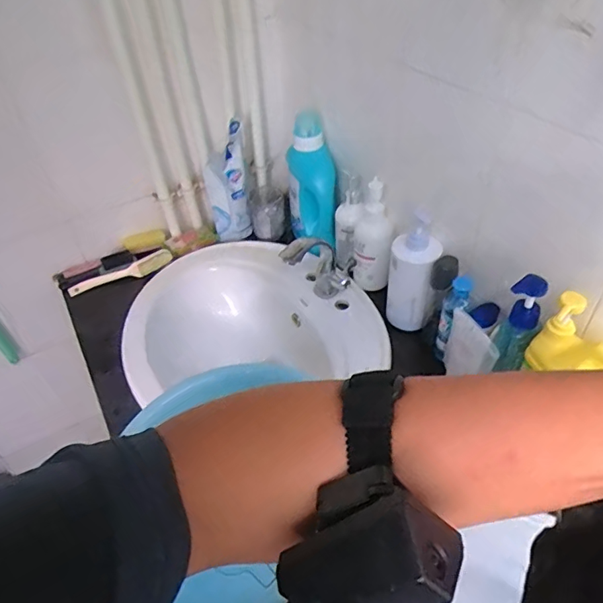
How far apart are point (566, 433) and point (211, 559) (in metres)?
0.17

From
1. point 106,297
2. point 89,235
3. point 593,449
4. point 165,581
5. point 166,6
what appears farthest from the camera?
point 89,235

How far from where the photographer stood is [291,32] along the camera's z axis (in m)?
0.97

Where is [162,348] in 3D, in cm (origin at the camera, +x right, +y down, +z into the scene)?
(-26.3, 8.9, 93.0)

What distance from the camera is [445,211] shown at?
32.18 inches

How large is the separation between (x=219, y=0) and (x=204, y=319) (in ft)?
1.90

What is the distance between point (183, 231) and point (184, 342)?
29.6 centimetres

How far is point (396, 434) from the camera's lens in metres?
0.20

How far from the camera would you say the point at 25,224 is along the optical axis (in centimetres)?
107.8

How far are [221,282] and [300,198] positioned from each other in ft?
0.78

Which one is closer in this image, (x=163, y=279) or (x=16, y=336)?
(x=163, y=279)

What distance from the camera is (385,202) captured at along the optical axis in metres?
0.88

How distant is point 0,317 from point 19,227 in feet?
0.74

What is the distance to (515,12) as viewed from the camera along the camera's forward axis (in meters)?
0.55

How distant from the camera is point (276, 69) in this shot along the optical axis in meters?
0.98

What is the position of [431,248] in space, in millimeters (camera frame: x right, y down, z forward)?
(209, -86, 791)

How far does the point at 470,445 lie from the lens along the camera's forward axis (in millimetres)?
188

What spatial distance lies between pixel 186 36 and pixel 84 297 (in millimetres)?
542

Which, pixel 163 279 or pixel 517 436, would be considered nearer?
pixel 517 436

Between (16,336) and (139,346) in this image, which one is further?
(16,336)

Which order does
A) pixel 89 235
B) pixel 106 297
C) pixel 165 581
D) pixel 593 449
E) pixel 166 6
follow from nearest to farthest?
pixel 593 449
pixel 165 581
pixel 166 6
pixel 106 297
pixel 89 235

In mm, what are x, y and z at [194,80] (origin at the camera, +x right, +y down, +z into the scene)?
(-209, -429, 956)

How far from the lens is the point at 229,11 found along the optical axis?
2.927ft
